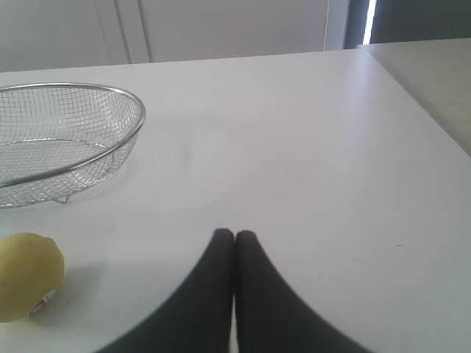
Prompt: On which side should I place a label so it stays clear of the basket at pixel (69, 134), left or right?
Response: Right.

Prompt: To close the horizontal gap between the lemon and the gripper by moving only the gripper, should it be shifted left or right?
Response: Left.

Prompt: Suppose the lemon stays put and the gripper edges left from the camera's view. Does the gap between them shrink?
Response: Yes.

